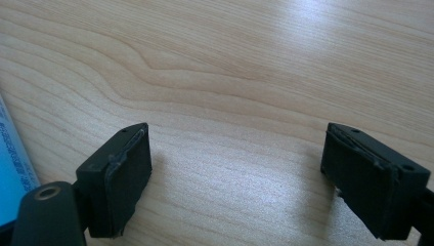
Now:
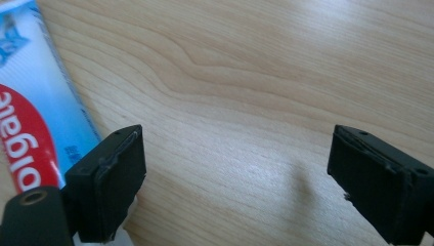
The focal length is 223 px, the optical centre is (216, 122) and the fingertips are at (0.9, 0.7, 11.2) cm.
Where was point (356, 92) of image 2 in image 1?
[330, 91]
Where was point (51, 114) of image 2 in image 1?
out of view
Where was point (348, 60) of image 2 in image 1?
[319, 59]
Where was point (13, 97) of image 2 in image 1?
out of view
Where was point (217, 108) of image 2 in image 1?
[174, 115]
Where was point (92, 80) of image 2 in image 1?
[30, 90]
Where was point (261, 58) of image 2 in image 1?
[225, 60]
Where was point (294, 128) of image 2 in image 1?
[262, 134]
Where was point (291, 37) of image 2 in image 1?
[257, 37]
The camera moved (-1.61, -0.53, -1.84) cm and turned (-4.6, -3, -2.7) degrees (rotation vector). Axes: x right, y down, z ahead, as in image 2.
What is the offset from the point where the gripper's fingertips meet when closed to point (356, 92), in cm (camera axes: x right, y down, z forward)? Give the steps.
Same point in image 1: (330, 91)
Lens distortion: small
Without the rotation = (330, 91) rotated by (4.6, 3, 2.7) degrees = (349, 77)
Disparity in y = 77 - 92 = -15 px
Pixels from centre = 77 - 122 = -45 px
Depth = (focal length · move down - pixels from centre · move ahead) / disparity = (223 · (-0.53) - (-45) · (-1.84)) / (-15) = (-118.19 - 82.8) / (-15) = -200.99 / (-15) = 13.4 cm
Right of the camera = (x - centre x) · depth / focal length = (356 - 216) · 13.4 / 223 = 8.4 cm
Down from the camera = (y - centre y) · depth / focal length = (92 - 122) · 13.4 / 223 = -1.8 cm
Offset = (right, down, depth) - fingertips = (8.4, -1.8, 13.4) - (0.9, 0.7, 11.2) = (7.5, -2.5, 2.2) cm
Is that point where the fingertips would close? no
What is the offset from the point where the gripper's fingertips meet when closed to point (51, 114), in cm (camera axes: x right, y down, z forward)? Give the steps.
Same point in image 1: out of view, so can't triangulate
Estimated depth ≈ 11.9 cm
Right of the camera = (x - centre x) · depth / focal length = (51 - 216) · 11.9 / 223 = -8.8 cm
Down from the camera = (y - centre y) · depth / focal length = (114 - 122) · 11.9 / 223 = -0.4 cm
Offset = (right, down, depth) - fingertips = (-8.8, -0.4, 11.9) - (0.9, 0.7, 11.2) = (-9.7, -1.1, 0.7) cm
Is that point where the fingertips would close? no
